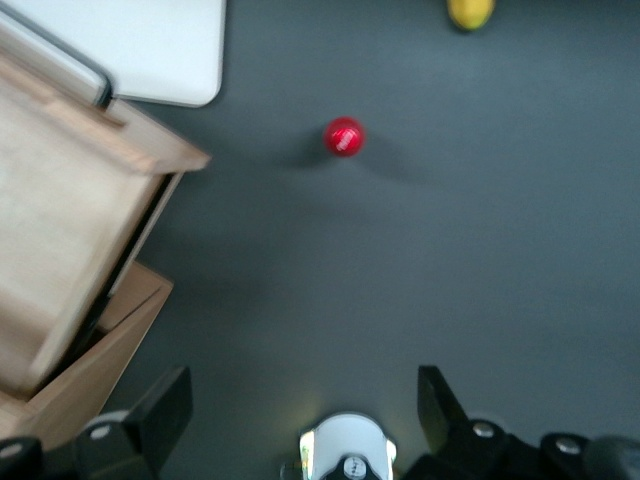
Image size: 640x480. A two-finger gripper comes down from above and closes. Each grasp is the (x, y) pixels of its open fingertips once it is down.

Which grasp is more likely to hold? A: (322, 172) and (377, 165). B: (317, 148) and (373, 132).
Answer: B

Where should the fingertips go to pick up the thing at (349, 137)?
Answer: [[343, 162], [345, 115]]

